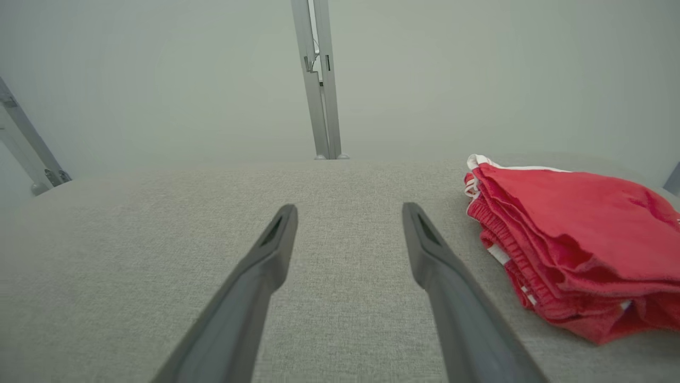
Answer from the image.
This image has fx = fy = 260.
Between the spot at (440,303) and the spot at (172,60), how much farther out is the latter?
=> Around 605 mm, I think.
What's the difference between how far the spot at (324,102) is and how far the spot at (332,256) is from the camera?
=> The gap is 441 mm.
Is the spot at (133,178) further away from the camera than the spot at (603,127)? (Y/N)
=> N
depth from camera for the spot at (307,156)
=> Around 785 mm.
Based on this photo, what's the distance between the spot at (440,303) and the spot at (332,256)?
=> roughly 189 mm
